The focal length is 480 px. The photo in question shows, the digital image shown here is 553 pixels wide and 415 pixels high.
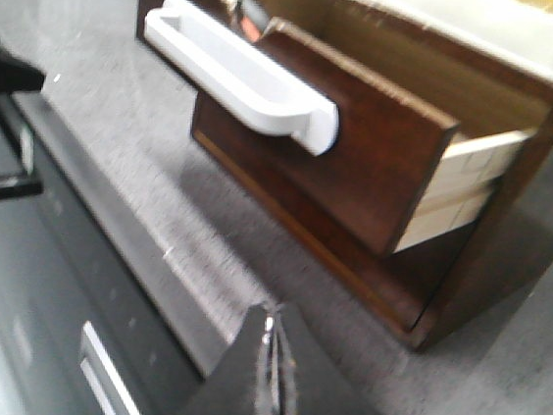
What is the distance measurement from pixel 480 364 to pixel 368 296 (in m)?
0.099

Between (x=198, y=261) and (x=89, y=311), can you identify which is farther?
(x=89, y=311)

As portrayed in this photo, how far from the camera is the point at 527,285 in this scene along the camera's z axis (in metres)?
0.489

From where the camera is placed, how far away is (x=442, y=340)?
1.275 feet

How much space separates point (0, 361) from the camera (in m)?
1.230

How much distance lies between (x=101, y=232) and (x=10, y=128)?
0.346 metres

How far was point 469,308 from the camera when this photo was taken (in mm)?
384

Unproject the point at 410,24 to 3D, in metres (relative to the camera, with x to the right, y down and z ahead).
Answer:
(0.090, -0.123, 0.323)

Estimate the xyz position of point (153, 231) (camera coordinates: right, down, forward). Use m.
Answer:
(-0.106, 0.020, 0.412)

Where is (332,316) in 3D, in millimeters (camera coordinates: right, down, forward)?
(45, 87, 382)

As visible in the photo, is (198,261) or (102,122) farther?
(102,122)

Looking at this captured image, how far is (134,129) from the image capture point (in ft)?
1.800

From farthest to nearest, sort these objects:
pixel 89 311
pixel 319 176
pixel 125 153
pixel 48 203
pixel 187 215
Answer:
pixel 48 203 → pixel 89 311 → pixel 125 153 → pixel 187 215 → pixel 319 176

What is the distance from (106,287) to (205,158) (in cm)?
18.7

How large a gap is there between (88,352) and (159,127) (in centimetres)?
32.3

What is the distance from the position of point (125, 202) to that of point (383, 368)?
10.41 inches

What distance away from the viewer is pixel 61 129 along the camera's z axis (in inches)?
21.33

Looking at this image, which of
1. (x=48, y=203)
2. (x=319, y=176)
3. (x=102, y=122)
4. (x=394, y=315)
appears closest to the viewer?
(x=319, y=176)

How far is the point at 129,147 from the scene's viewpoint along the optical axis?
0.513m

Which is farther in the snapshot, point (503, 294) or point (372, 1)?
point (503, 294)

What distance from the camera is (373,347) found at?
36.4 centimetres

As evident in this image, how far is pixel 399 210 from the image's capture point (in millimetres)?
243

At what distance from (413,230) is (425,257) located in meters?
0.095
